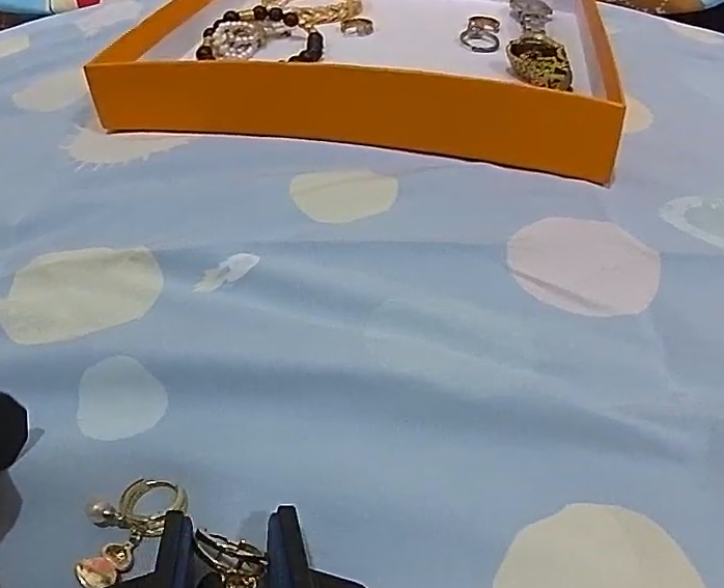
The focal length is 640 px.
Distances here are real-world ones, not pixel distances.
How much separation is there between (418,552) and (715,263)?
0.445ft

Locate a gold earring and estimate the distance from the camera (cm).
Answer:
[228,578], 11.4 cm

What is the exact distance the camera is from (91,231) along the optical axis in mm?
202

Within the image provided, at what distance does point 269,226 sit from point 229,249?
15 mm

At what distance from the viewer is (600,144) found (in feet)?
0.677

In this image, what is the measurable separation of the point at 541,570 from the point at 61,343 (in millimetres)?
136

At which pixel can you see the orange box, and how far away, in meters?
[351,117], 0.226 meters

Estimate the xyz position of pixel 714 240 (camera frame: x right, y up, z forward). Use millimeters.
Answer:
(119, 21, 193)

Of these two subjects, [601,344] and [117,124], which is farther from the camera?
[117,124]

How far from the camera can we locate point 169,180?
0.721 ft

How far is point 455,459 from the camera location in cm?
13.6

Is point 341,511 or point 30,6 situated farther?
point 30,6

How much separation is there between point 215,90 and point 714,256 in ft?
0.607

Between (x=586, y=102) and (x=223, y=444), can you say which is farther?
(x=586, y=102)

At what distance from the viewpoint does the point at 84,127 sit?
260 mm

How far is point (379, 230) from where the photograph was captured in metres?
0.194

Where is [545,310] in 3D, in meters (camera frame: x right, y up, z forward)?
(0.050, -0.003, 0.169)

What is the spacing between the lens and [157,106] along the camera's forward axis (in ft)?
0.791

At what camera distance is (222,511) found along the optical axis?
12.7 cm
